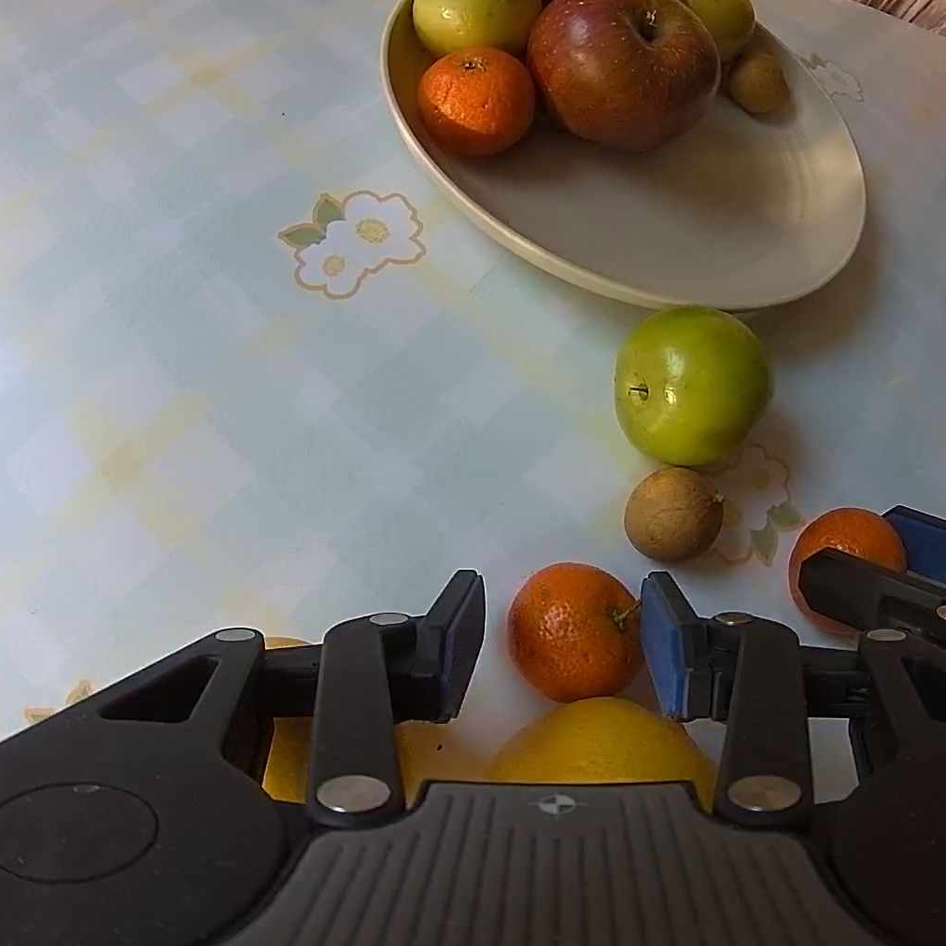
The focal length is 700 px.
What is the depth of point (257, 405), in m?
0.183
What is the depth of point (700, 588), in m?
0.204
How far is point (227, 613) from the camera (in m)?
0.162
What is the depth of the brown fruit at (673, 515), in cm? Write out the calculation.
Physical size ≈ 2.7 cm
Endpoints: (627, 500), (720, 531)
Size in pixels = √((720 - 627)² + (531 - 500)²) = 98 px
Distance from the camera = focal length × physical size / size in pixels = 700 × 2.7 / 98 = 19.3 cm
